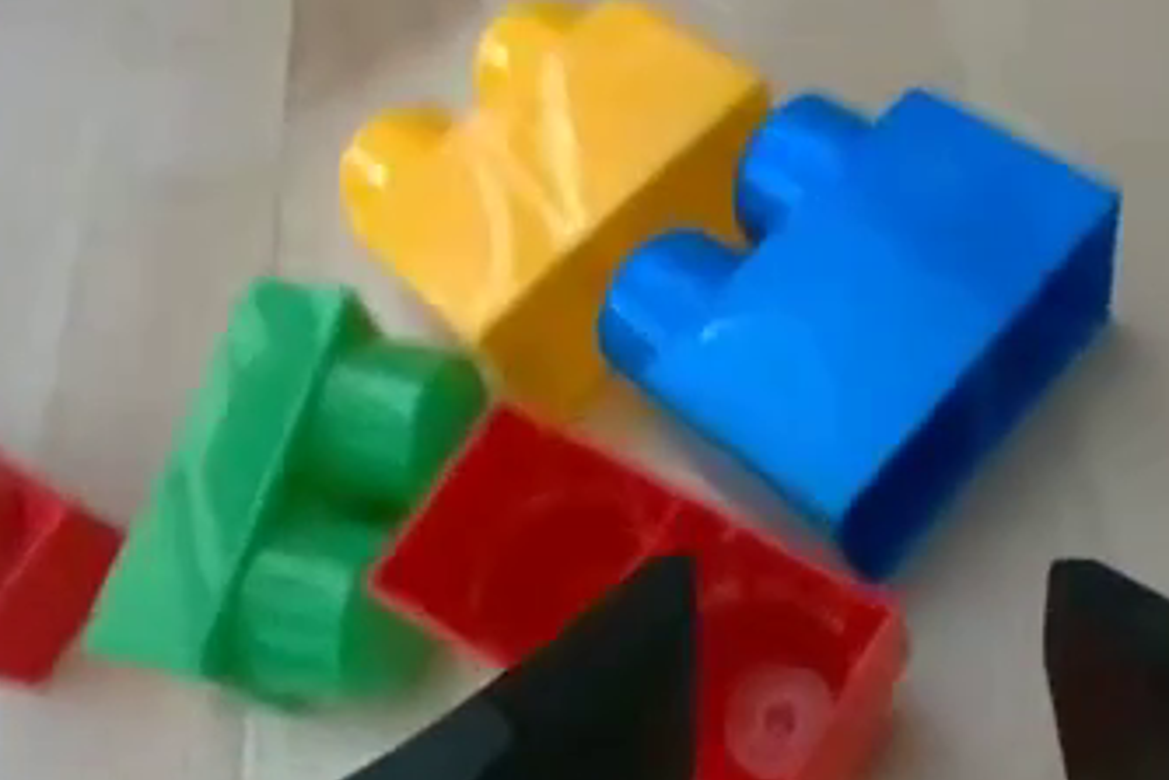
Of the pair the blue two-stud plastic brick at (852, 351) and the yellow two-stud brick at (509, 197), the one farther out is the yellow two-stud brick.
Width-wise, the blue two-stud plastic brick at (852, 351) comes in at 5.8 centimetres.
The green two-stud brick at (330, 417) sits 17.6 centimetres from the camera.
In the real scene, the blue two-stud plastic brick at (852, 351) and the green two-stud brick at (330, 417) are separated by 8.2 centimetres, point to point.
